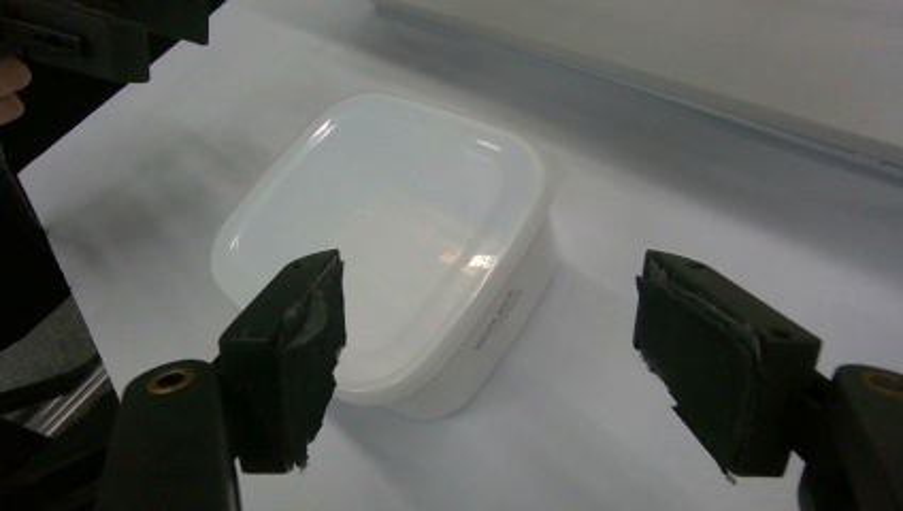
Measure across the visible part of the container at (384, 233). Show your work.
Physical size ~ 13.3 cm
Edge pixels: (292, 145), (511, 340)
Size in pixels = sqrt((511 - 292)**2 + (340 - 145)**2) = 293 px
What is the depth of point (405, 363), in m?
0.146
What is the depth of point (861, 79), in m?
0.196
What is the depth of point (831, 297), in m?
0.174
